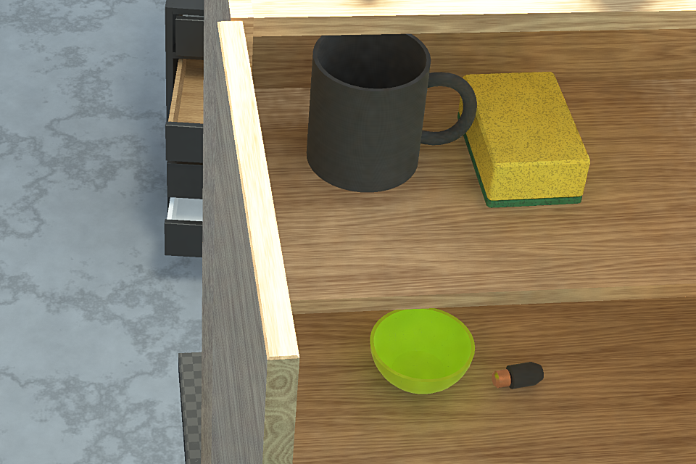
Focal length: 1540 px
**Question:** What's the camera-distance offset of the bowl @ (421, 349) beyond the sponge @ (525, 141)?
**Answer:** 20 cm.

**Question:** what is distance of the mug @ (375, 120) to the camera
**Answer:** 105 cm.

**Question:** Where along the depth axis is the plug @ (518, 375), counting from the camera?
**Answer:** 125 cm.

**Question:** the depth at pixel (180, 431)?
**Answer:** 269 cm.

